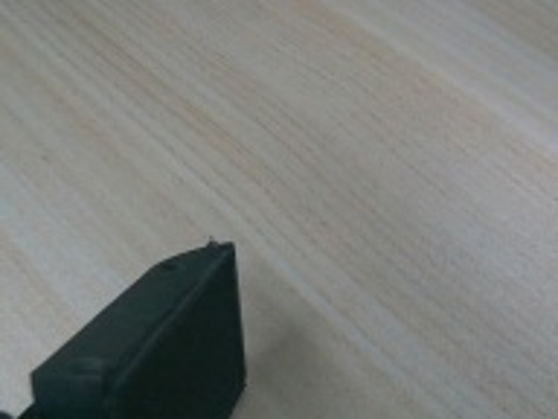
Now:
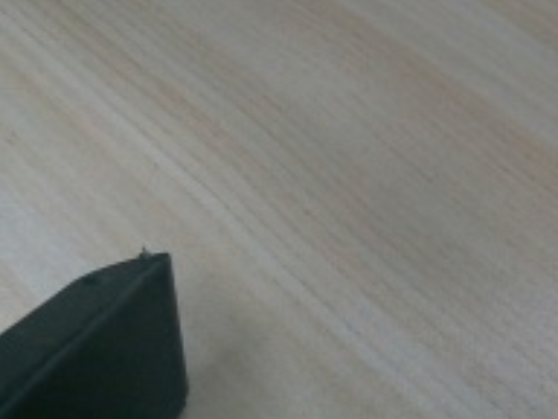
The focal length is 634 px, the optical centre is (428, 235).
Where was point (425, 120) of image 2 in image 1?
[438, 135]
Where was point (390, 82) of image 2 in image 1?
[405, 99]
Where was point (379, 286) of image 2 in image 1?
[392, 295]
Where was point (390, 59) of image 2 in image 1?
[405, 76]
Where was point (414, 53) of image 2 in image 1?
[427, 70]
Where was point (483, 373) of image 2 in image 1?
[493, 379]
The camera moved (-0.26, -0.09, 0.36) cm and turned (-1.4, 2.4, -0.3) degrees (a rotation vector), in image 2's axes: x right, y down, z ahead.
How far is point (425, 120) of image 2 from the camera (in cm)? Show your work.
Match in image 1: (438, 135)
Lens distortion: small
Without the rotation = (438, 135) rotated by (1.4, -2.4, 0.3) degrees = (412, 119)
Shift in x = 412 - 425 = -13 px
Pixels from centre = 412 - 428 = -16 px
Depth = (focal length * move right - pixels from centre * move ahead) / shift = (634 * (-0.26) - (-16) * 0.36) / (-13) = (-164.84 - (-5.76)) / (-13) = -159.08 / (-13) = 12.2 cm
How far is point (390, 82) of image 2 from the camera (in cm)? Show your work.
Match in image 1: (405, 99)
Lens distortion: small
Without the rotation = (405, 99) rotated by (1.4, -2.4, 0.3) degrees = (379, 82)
Shift in x = 379 - 390 = -11 px
Pixels from centre = 379 - 428 = -49 px
Depth = (focal length * move right - pixels from centre * move ahead) / shift = (634 * (-0.26) - (-49) * 0.36) / (-11) = (-164.84 - (-17.64)) / (-11) = -147.2 / (-11) = 13.4 cm
